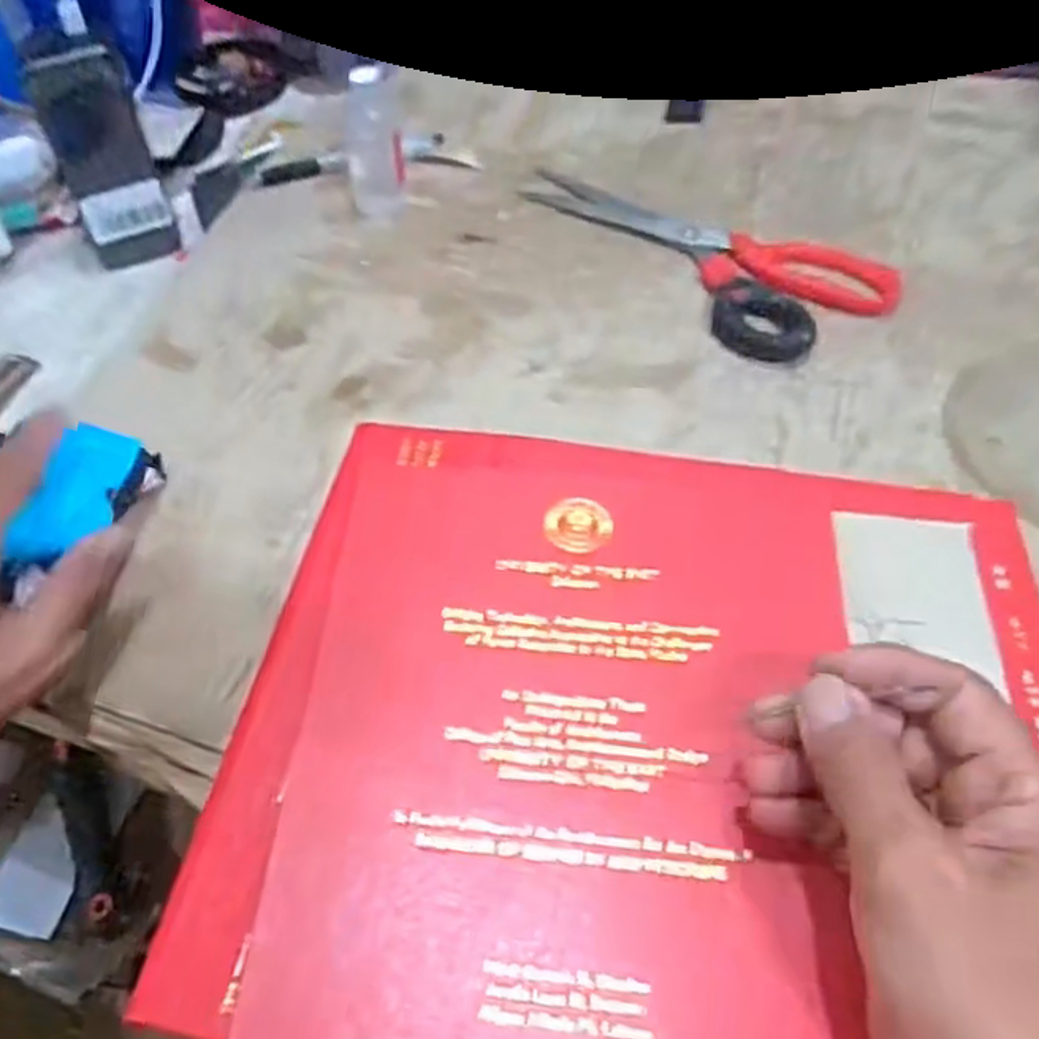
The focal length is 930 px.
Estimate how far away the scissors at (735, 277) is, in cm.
54.9
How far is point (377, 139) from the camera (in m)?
0.570
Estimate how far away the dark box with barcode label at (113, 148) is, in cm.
57.7
